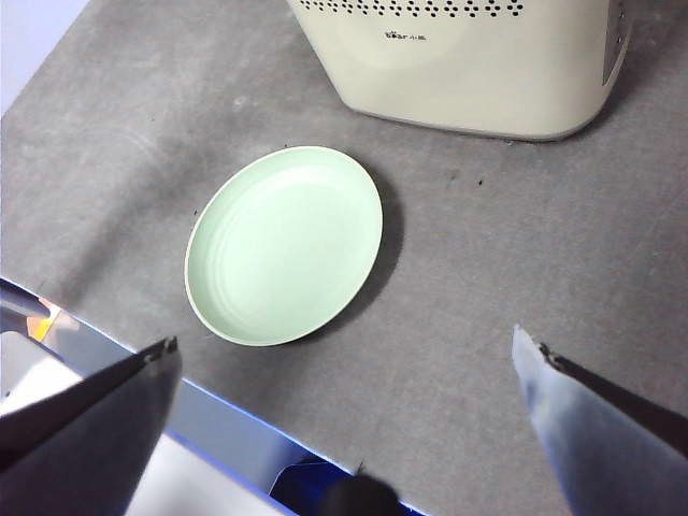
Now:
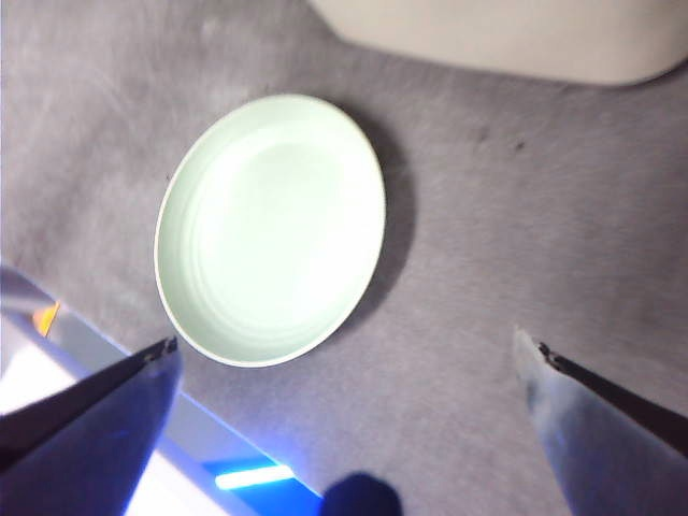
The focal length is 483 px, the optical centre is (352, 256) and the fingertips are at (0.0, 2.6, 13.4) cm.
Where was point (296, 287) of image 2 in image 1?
[305, 286]
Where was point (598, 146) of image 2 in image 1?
[536, 180]
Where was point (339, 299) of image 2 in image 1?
[340, 292]
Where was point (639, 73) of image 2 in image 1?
[564, 128]
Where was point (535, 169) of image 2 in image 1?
[492, 197]
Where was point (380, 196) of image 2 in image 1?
[379, 213]
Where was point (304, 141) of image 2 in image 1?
[317, 180]
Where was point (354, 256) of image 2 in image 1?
[356, 259]
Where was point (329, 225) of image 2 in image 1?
[336, 239]
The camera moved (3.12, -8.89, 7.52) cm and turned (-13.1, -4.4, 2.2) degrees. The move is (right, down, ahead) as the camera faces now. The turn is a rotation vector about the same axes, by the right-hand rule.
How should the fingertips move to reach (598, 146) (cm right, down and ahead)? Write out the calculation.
Match in image 1: (536, 180)
Lens distortion: small
Corrected for the turn = (536, 180) rotated by (13.1, 4.4, -2.2) degrees = (589, 47)
Parallax in y = 47 - 146 = -99 px
Pixels from centre = 47 - 256 = -209 px
Depth = (focal length × move down - pixels from centre × move ahead) / parallax = (483 × (-8.89) - (-209) × 7.52) / (-99) = (-4293.87 - (-1571.68)) / (-99) = -2722.19 / (-99) = 27.5 cm
Right of the camera = (x - centre x) × depth / focal length = (598 - 352) × 27.5 / 483 = 14.0 cm
Down from the camera = (y - centre y) × depth / focal length = (146 - 256) × 27.5 / 483 = -6.3 cm
From the fingertips = (right, down, depth) - fingertips = (14.0, -6.3, 27.5) - (0.0, 2.6, 13.4) = (14.0, -8.9, 14.1) cm
Is that point where the fingertips would close? no
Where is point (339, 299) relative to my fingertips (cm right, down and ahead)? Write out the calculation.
Match in image 1: (340, 292)
Lens distortion: small
Corrected for the turn = (340, 292) rotated by (13.1, 4.4, -2.2) degrees = (377, 181)
Parallax in y = 181 - 299 = -118 px
Pixels from centre = 181 - 256 = -75 px
Depth = (focal length × move down - pixels from centre × move ahead) / parallax = (483 × (-8.89) - (-75) × 7.52) / (-118) = (-4293.87 - (-564)) / (-118) = -3729.87 / (-118) = 31.6 cm
Right of the camera = (x - centre x) × depth / focal length = (339 - 352) × 31.6 / 483 = -0.9 cm
Down from the camera = (y - centre y) × depth / focal length = (299 - 256) × 31.6 / 483 = 2.8 cm
From the fingertips = (right, down, depth) - fingertips = (-0.9, 2.8, 31.6) - (0.0, 2.6, 13.4) = (-0.9, 0.2, 18.2) cm
Is that point where the fingertips would close? no
